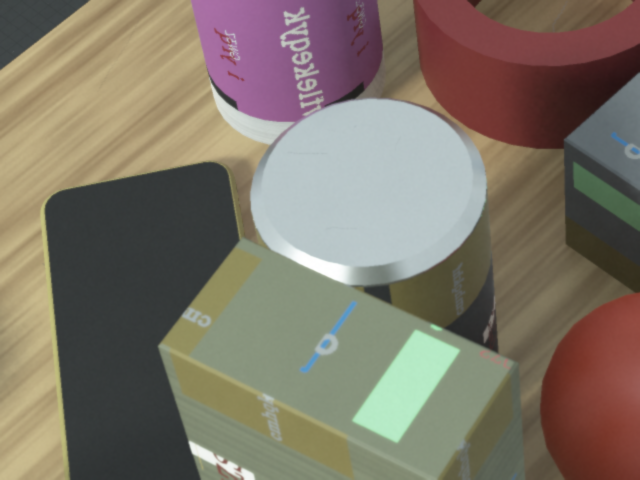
<question>How far away from the viewer does the spot at pixel x=314, y=371 sit, in mm?</question>
<answer>482 millimeters</answer>
<question>Distance from camera: which is greater, the spot at pixel x=308, y=379 or the spot at pixel x=60, y=326?</question>
<answer>The spot at pixel x=60, y=326</answer>
<question>Estimate the camera's range to the spot at pixel x=398, y=146. Give it in mm.</question>
<answer>613 millimeters</answer>
<question>Estimate how far from the lens the spot at pixel x=540, y=329 is. Give it in mm.</question>
<answer>698 millimeters</answer>
<question>distance the spot at pixel x=197, y=476 and the spot at pixel x=398, y=146
Give it in mm.</question>
<answer>140 millimeters</answer>
<question>depth of the spot at pixel x=300, y=141
Give it in mm.</question>
<answer>618 millimeters</answer>
<question>What is the distance between the camera and the spot at pixel x=197, y=476, in mm?</question>
<answer>668 millimeters</answer>
